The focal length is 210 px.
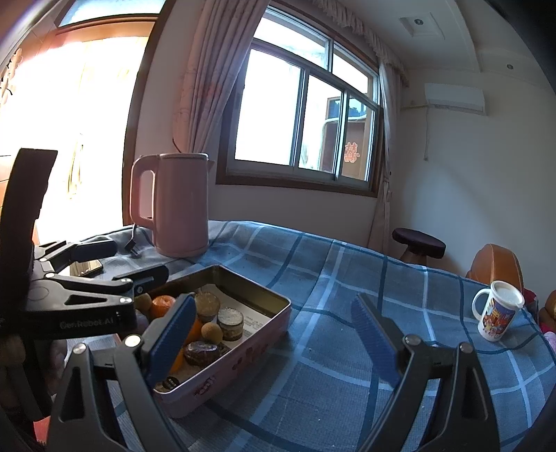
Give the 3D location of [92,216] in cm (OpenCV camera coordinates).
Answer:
(-102.0, -12.5, 88.7)

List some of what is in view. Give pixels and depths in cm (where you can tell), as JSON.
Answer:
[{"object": "printed mug", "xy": [495, 313]}, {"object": "tin", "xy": [243, 351], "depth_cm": 19.0}, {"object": "stool", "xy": [419, 245], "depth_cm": 166.4}]

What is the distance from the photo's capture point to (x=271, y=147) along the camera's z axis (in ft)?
4.759

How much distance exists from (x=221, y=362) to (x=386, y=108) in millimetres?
2597

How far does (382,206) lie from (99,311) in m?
2.606

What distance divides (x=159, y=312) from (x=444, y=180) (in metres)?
2.711

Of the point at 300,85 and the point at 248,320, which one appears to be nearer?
the point at 248,320

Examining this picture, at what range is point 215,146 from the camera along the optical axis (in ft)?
3.677

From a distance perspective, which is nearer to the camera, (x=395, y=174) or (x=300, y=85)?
(x=300, y=85)

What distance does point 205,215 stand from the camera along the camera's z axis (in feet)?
1.578

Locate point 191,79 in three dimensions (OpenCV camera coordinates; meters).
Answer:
(-0.409, -0.814, 0.814)

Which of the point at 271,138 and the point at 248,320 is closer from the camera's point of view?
the point at 248,320

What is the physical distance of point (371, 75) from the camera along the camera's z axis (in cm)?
176.7

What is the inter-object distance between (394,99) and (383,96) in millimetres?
153

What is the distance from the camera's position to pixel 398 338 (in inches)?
2.95

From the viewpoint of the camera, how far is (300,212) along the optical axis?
1.661 metres

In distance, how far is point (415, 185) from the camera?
2.084 m

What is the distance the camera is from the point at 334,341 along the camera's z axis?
0.832 feet
